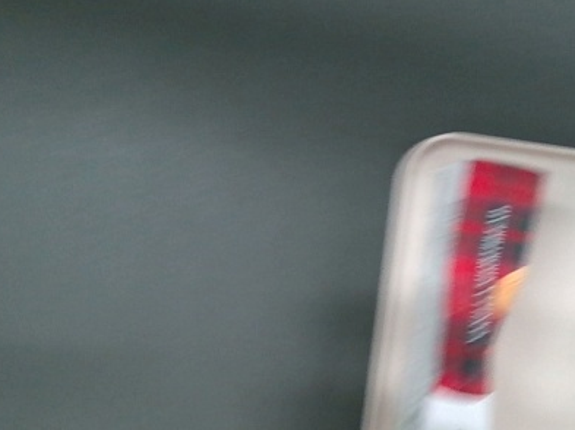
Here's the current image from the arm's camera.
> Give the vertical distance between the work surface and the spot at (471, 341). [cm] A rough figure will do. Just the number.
10
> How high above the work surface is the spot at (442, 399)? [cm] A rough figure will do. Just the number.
10
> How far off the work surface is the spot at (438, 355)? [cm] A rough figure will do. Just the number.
10
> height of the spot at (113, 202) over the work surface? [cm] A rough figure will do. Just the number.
0
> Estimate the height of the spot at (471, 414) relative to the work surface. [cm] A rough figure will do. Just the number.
10
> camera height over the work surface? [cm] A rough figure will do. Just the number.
39
